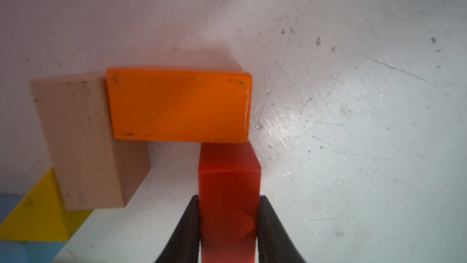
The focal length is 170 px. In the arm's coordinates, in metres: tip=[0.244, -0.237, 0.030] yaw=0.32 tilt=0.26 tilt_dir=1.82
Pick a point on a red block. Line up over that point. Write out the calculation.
Red block: pixel (228, 170)
Spot straight below the gripper: (226, 205)
Offset right in the picture ≈ 0.000 m
Offset up in the picture ≈ 0.028 m
Picture right, in the arm's axes = (cos(yaw), sin(yaw)) = (cos(0.32), sin(0.32)) = (0.949, 0.315)
Picture up, in the arm's axes = (-sin(yaw), cos(yaw)) = (-0.315, 0.949)
Move = offset right × picture right + offset up × picture up = 0.000 × (0.949, 0.315) + 0.028 × (-0.315, 0.949) = (-0.009, 0.027) m
Goal = tip + move = (0.244, -0.237) + (-0.009, 0.027) = (0.235, -0.210) m
Length of the move = √((-0.009)² + 0.027²) = 0.028 m
Lined up already (within 0.02 m)? 0.028 ≥ 0.02, so no
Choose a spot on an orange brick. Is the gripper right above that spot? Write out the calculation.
Orange brick: pixel (179, 105)
Spot straight below the gripper: (226, 205)
Offset right in the picture ≈ -0.021 m
Offset up in the picture ≈ 0.055 m
Picture right, in the arm's axes = (cos(yaw), sin(yaw)) = (cos(0.32), sin(0.32)) = (0.949, 0.315)
Picture up, in the arm's axes = (-sin(yaw), cos(yaw)) = (-0.315, 0.949)
Move = offset right × picture right + offset up × picture up = -0.021 × (0.949, 0.315) + 0.055 × (-0.315, 0.949) = (-0.037, 0.046) m
Goal = tip + move = (0.244, -0.237) + (-0.037, 0.046) = (0.207, -0.191) m
Length of the move = √((-0.037)² + 0.046²) = 0.059 m
Lined up (within 0.02 m)? 0.059 ≥ 0.02, so no
